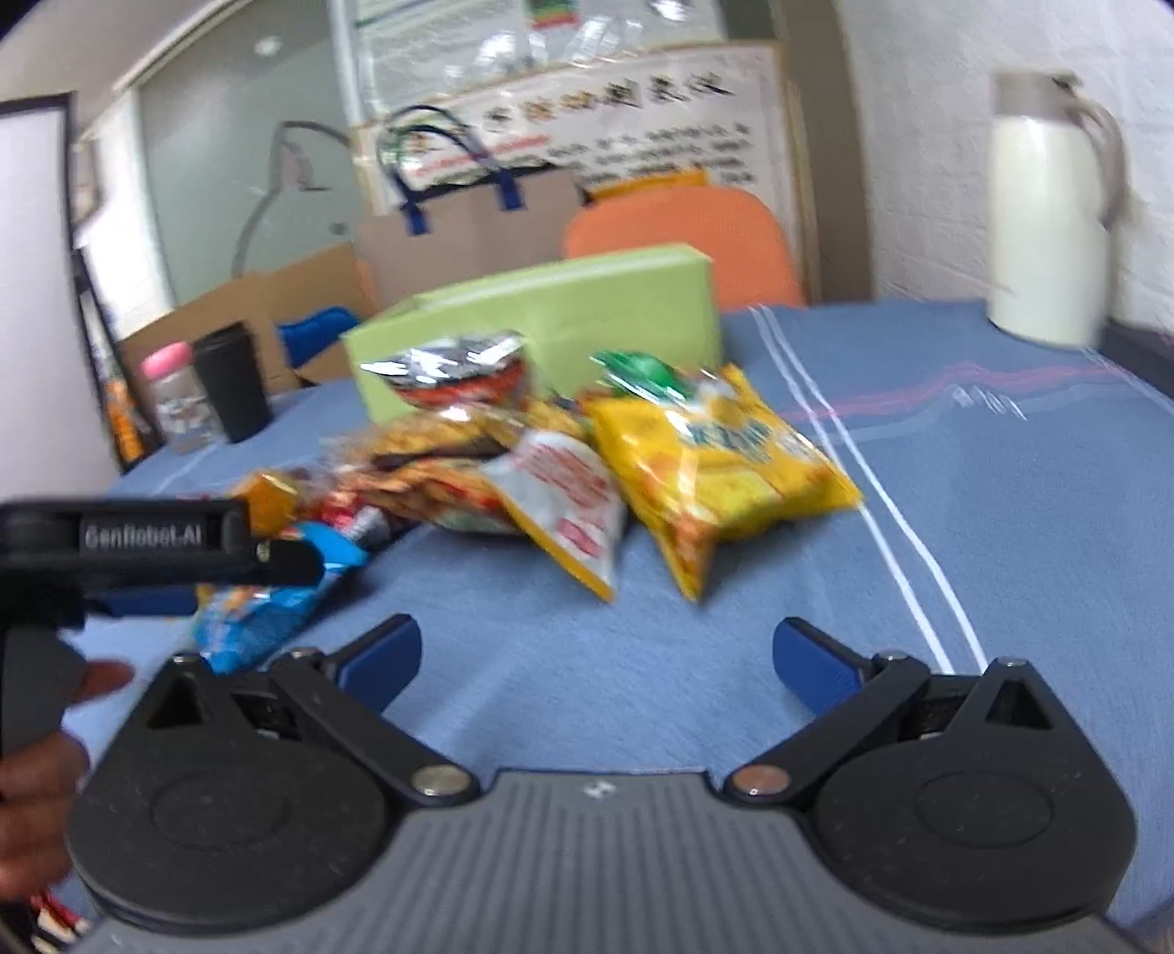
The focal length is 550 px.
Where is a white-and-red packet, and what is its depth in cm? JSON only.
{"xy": [569, 503], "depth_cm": 22.3}
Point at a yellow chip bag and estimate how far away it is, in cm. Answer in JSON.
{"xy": [723, 462], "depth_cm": 21.1}
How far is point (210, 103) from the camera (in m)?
0.943
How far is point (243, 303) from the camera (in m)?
0.606
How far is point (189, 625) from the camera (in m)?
0.231
